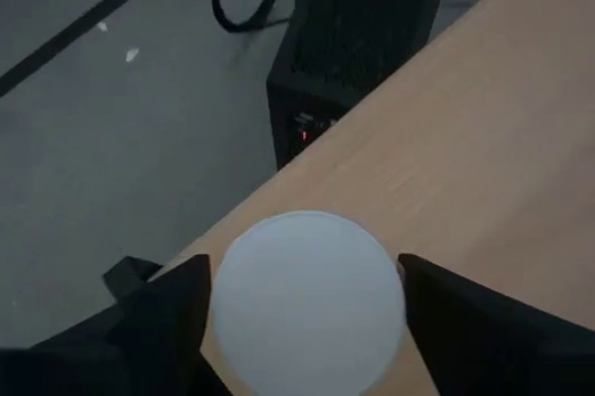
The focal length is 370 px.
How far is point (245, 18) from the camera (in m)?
1.263
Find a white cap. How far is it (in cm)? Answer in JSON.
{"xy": [308, 302], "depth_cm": 8.1}
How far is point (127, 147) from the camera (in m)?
1.239
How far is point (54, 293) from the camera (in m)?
1.147
